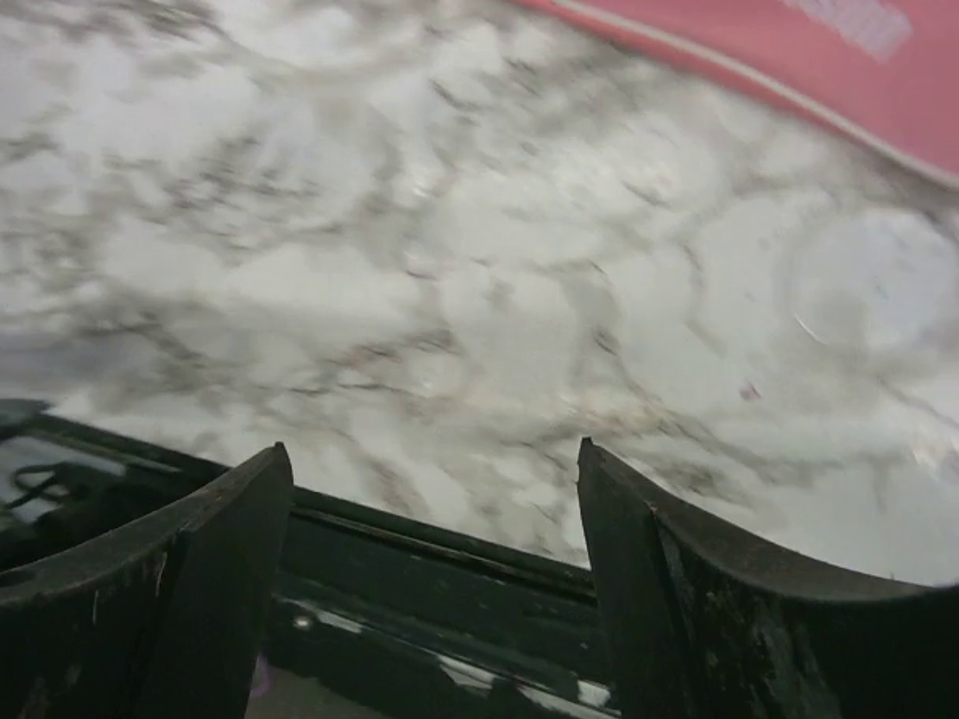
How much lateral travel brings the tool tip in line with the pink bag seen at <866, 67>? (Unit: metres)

Best guess: 0.156m right.

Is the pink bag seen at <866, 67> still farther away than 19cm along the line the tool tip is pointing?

No

